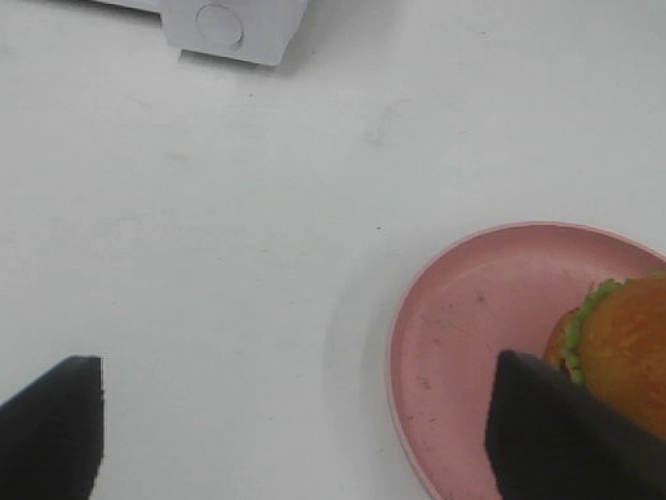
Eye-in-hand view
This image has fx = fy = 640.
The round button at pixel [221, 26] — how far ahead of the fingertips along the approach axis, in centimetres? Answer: roughly 39.9 centimetres
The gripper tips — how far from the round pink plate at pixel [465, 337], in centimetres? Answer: roughly 28.1 centimetres
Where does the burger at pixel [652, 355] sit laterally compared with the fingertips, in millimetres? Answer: right: 159 millimetres
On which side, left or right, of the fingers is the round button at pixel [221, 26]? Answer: left
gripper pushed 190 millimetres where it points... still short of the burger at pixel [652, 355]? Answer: no
